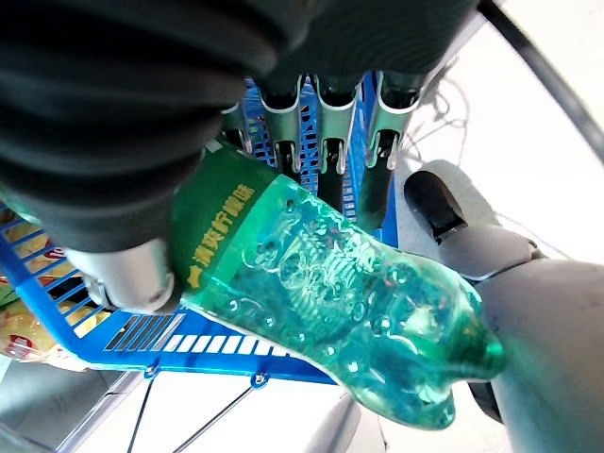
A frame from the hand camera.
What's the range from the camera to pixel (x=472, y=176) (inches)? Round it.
Maybe 23 in.
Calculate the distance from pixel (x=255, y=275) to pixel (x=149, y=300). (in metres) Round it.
Roughly 0.03 m.
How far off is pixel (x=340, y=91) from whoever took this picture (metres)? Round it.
About 0.11 m.
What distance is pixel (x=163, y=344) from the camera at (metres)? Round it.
0.37 m or so.
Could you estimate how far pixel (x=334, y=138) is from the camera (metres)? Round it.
Maybe 0.13 m.
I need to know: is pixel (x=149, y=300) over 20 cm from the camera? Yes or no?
No
